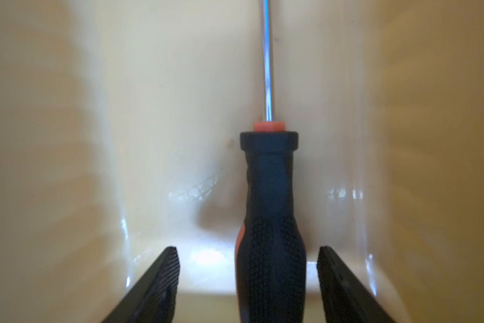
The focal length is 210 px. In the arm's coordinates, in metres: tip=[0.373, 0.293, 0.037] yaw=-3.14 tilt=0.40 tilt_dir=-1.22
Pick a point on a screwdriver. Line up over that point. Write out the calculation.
Screwdriver: pixel (269, 189)
Spot straight below the gripper: (251, 259)
Offset right in the image ≈ 0.008 m
Offset up in the image ≈ 0.031 m
Image right, in the arm's axes = (cos(yaw), sin(yaw)) = (cos(-3.14), sin(-3.14)) = (-1.000, -0.002)
Image up, in the arm's axes = (-sin(yaw), cos(yaw)) = (0.002, -1.000)
Move = offset right * image right + offset up * image up = 0.008 * (-1.000, -0.002) + 0.031 * (0.002, -1.000) = (-0.008, -0.031) m
Goal = tip + move = (0.373, 0.293) + (-0.008, -0.031) = (0.365, 0.262) m
Length of the move = sqrt((-0.008)^2 + (-0.031)^2) = 0.032 m
Lined up already (within 0.02 m)? 0.032 >= 0.02, so no
